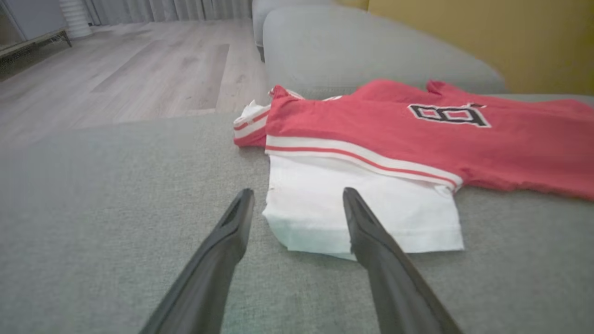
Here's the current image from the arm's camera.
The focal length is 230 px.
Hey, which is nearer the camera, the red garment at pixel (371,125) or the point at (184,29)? Should be the red garment at pixel (371,125).
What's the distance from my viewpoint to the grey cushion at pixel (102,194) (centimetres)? Roughly 18.4 centimetres from the viewpoint.
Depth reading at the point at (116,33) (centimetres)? Roughly 224.4 centimetres from the viewpoint.
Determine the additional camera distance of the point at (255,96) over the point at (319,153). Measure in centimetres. Roughly 97.0 centimetres.
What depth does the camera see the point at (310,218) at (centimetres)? It's 14.1 centimetres away.
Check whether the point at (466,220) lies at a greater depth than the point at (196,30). no
